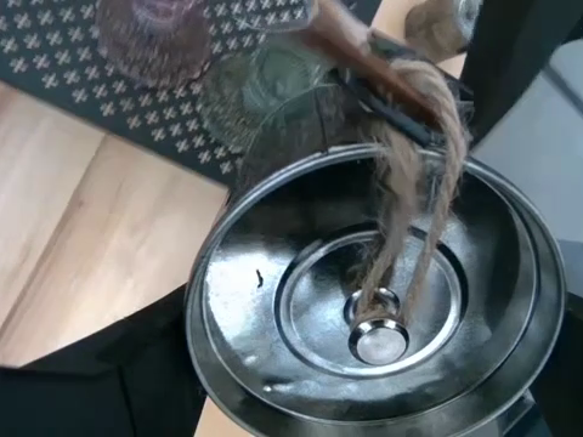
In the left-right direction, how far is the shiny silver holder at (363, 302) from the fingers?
Left: 0.3 cm
